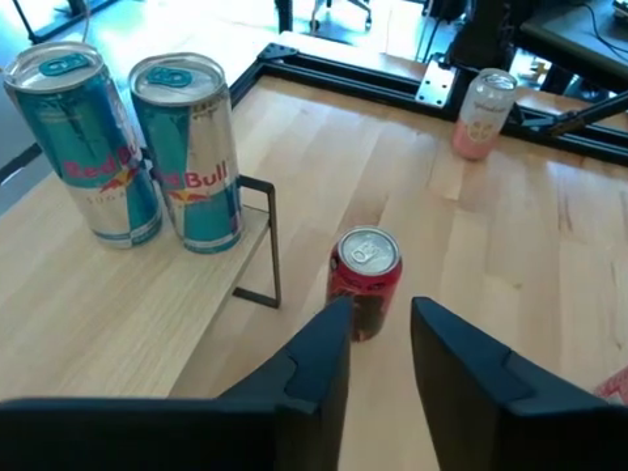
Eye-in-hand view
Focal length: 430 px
What's the range from the camera to the red can located at 364,278 in centimeters?
35.5 centimeters

Tell me the distance from the viewpoint to pixel 380,164. Report lengths in centimeters.
63.2 centimeters

Straight-line distance, pixel 380,164 to the red can located at 364,278 in centimeters?
31.6 centimeters

Identify whichever of pixel 623,242 and pixel 471,162 lies farther from the camera.
pixel 471,162

Which is nearer in depth, pixel 435,136 or pixel 482,37?
pixel 482,37

